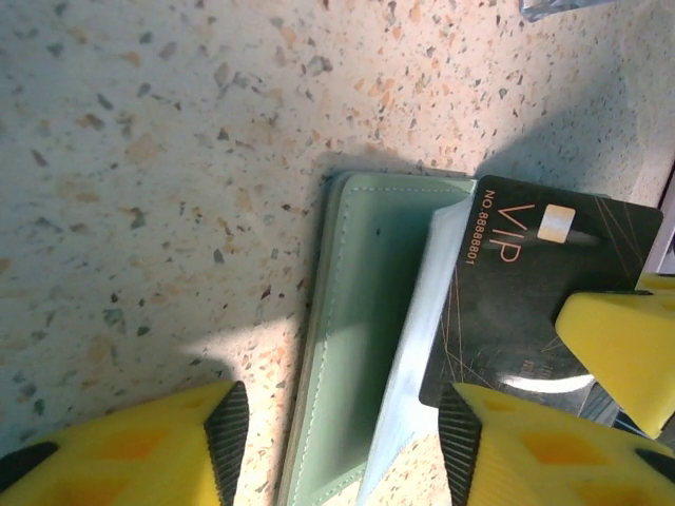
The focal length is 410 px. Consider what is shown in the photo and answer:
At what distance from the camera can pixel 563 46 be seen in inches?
5.47

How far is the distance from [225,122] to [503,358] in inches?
4.72

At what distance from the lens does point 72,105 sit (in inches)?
2.23

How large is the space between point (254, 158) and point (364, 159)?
2.9cm

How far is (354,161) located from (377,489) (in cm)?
13.2

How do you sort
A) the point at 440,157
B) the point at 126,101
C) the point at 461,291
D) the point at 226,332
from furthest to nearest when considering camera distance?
the point at 461,291 → the point at 440,157 → the point at 226,332 → the point at 126,101

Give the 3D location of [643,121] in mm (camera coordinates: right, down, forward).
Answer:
(169, -72, 224)

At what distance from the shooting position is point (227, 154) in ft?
0.242

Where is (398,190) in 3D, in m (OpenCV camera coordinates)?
(0.016, -0.016, 0.107)

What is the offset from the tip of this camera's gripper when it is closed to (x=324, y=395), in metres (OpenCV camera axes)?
(-0.005, 0.006, 0.022)

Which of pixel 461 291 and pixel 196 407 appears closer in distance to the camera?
pixel 196 407

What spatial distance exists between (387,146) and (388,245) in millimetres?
27

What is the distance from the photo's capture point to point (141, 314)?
0.074 meters

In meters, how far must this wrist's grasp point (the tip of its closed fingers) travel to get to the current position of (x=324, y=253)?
0.035

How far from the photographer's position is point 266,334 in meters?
0.095

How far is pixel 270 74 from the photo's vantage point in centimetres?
7.4

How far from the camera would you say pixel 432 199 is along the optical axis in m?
0.119

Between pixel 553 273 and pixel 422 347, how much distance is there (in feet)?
0.157

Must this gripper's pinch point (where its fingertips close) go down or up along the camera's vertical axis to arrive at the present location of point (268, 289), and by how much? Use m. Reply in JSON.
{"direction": "up", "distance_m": 0.026}

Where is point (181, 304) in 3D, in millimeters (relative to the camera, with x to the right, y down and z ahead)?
(-30, 10, 78)

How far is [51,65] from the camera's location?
0.054 meters

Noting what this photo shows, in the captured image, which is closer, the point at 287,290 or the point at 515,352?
the point at 287,290

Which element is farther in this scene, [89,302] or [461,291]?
[461,291]

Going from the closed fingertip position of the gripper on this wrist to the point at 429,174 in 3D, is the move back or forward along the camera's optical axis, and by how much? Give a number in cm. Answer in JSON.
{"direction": "forward", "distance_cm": 2.1}

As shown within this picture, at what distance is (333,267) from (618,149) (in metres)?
0.194

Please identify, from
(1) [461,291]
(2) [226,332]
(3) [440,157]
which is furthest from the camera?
(1) [461,291]

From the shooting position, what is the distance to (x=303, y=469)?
12.0cm
